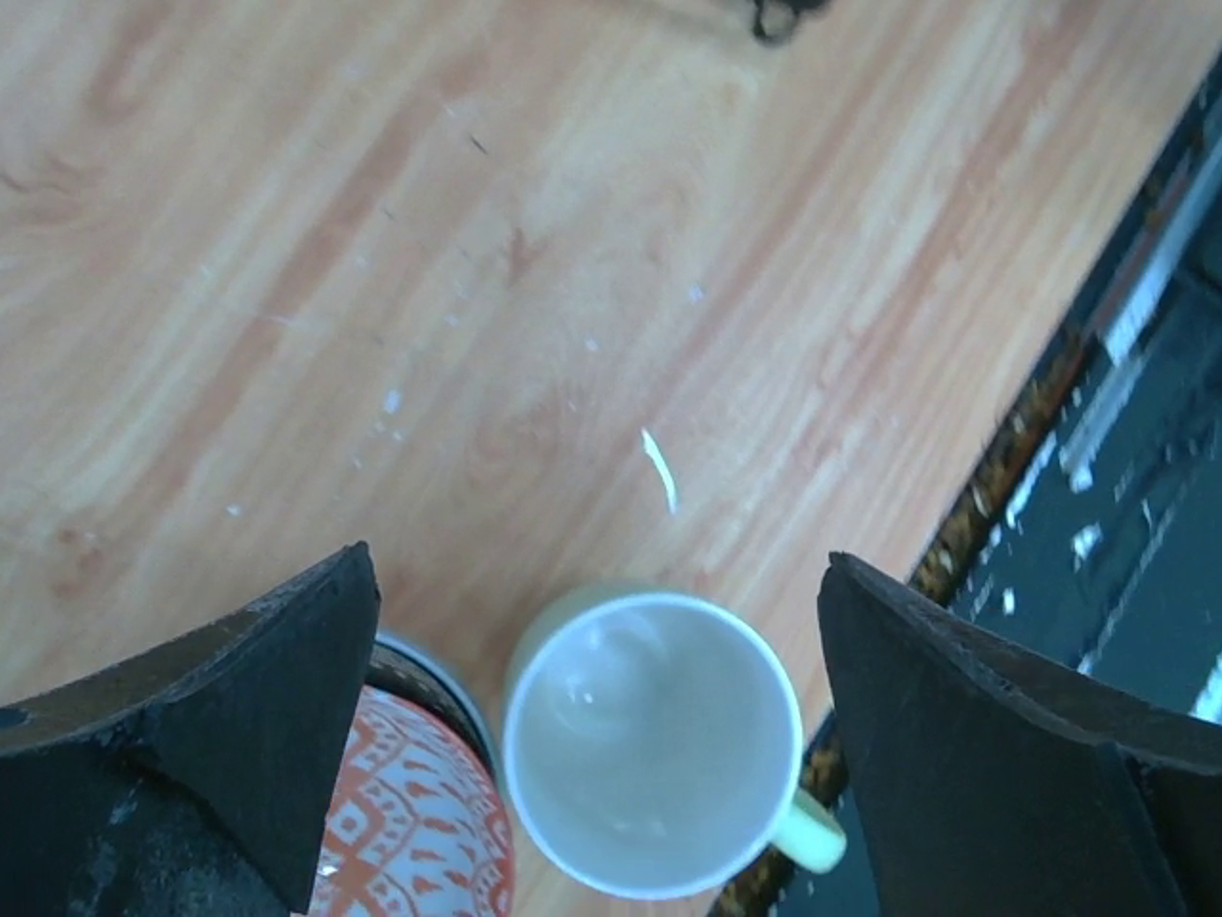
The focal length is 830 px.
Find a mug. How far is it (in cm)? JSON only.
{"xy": [653, 725], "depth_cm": 29.7}
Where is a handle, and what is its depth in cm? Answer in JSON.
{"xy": [812, 839], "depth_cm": 24.0}
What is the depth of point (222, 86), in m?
0.31
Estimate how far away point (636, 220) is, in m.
0.33
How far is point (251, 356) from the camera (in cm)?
30.7
